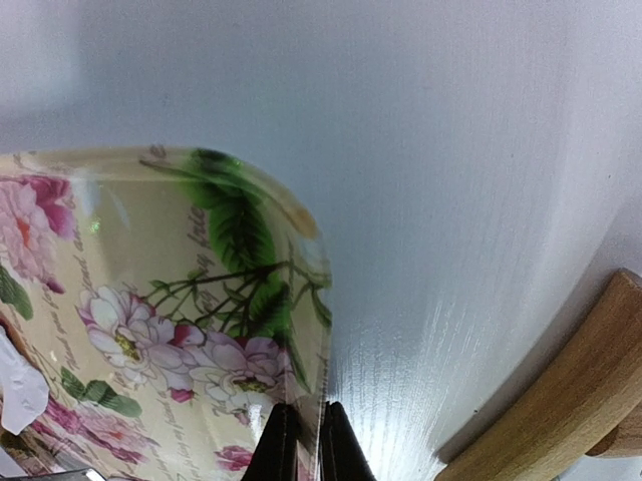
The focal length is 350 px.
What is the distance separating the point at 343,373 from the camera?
3.56 inches

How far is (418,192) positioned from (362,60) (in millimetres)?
28

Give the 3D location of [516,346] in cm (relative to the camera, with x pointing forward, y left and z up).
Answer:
(8.5, -5.8, -3.0)

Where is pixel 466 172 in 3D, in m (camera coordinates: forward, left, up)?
(0.065, -0.031, 0.014)

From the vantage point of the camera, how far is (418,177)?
66 mm

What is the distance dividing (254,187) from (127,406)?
96 mm

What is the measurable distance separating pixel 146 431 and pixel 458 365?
114 millimetres

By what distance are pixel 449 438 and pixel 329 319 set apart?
0.076 m

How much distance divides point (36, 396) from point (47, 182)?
11.1 cm

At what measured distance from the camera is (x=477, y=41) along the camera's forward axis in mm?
53

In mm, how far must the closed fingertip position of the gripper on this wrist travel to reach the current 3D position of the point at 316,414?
8

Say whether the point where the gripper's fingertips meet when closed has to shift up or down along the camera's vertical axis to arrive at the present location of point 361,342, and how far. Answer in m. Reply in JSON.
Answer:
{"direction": "up", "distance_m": 0.025}

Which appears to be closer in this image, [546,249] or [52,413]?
[546,249]

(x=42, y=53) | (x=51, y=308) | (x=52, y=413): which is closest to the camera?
(x=42, y=53)

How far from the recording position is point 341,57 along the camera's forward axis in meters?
0.057

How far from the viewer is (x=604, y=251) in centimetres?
7.0

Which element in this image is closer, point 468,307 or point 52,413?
point 468,307

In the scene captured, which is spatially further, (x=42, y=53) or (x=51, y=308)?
(x=51, y=308)

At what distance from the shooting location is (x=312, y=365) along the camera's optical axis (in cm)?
8.5

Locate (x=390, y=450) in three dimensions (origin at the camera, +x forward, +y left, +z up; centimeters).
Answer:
(11.0, -2.9, -7.8)

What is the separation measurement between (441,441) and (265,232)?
102mm

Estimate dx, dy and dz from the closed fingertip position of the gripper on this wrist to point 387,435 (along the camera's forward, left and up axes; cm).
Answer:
(1.2, -2.3, -1.6)

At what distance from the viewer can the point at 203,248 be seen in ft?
0.236

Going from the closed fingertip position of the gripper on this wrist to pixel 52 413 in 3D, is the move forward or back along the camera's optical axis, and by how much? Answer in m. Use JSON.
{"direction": "forward", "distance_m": 0.025}

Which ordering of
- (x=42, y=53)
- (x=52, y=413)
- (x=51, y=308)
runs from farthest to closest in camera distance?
(x=52, y=413) → (x=51, y=308) → (x=42, y=53)

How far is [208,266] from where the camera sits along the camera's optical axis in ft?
0.243

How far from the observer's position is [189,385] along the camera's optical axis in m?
0.093
